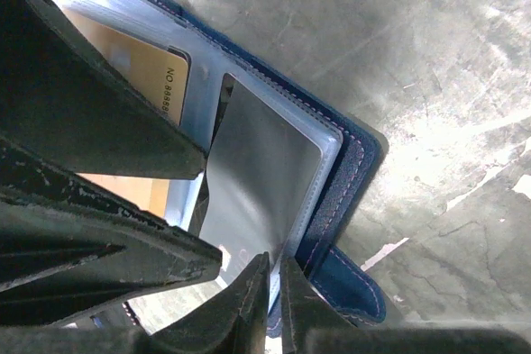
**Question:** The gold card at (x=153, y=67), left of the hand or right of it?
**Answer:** Left

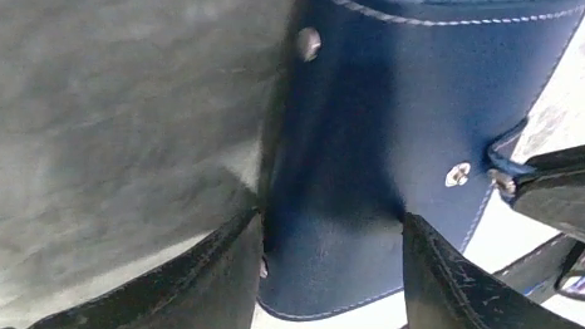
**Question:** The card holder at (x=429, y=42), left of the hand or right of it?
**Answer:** Right

